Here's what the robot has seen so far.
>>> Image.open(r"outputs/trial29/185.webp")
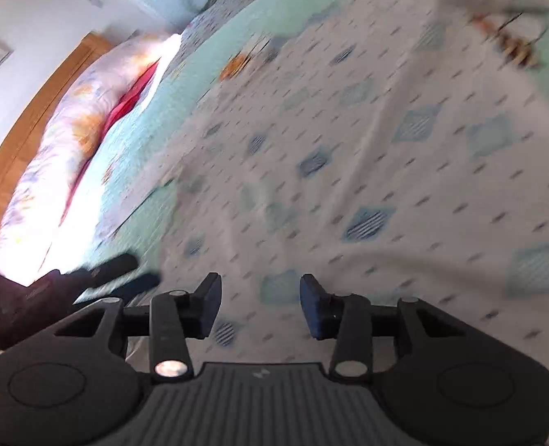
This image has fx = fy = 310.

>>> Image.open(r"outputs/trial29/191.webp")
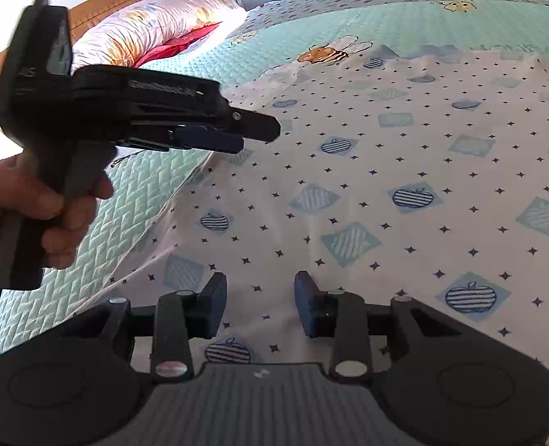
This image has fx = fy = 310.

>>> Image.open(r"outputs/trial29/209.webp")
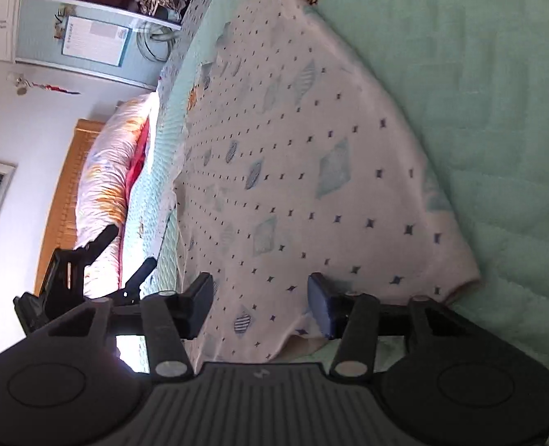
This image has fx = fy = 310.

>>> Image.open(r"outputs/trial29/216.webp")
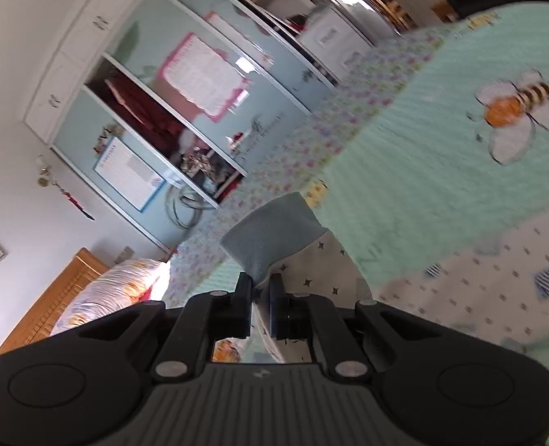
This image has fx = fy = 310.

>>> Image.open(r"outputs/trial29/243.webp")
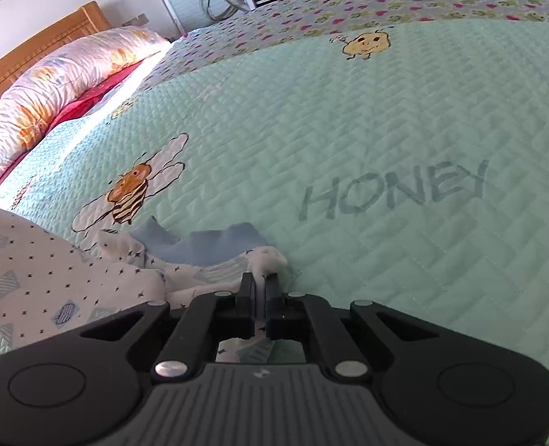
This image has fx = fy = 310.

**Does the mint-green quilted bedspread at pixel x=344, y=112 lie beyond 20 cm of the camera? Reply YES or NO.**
YES

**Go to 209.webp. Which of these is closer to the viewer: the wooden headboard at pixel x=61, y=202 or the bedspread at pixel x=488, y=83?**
The bedspread

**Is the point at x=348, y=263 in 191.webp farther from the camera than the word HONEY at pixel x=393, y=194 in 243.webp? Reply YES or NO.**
NO

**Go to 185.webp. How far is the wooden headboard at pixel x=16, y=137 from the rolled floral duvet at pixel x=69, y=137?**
53.0 cm

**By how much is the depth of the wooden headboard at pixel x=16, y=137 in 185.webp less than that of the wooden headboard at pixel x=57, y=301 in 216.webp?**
30.3 cm

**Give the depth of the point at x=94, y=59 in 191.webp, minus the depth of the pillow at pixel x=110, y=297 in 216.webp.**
-46.3 cm

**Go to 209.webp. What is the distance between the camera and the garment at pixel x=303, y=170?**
17.1 cm

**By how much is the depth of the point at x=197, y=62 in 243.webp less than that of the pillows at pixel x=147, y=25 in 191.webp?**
28.0 cm

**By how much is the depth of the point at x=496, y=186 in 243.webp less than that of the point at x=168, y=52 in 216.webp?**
181.3 cm

